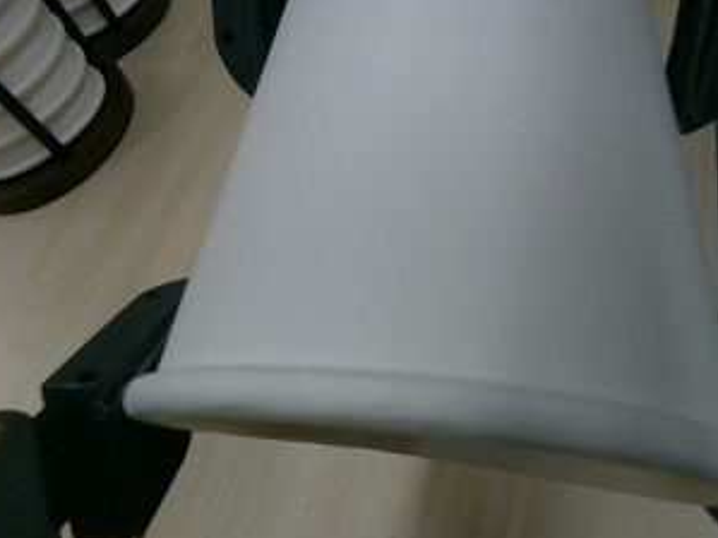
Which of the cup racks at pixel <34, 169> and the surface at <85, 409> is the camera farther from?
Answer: The cup racks at pixel <34, 169>.
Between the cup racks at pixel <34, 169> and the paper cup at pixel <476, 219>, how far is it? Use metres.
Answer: 0.264 metres.
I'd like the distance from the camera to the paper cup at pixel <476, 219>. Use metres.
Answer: 0.054 metres.
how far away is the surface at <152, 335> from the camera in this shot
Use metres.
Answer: 0.075 metres.
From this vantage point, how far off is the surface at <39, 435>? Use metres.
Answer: 0.063 metres.
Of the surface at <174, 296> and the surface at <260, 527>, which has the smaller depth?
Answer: The surface at <174, 296>.
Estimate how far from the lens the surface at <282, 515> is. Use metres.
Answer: 0.157 metres.
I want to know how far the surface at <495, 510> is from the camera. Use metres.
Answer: 0.144 metres.
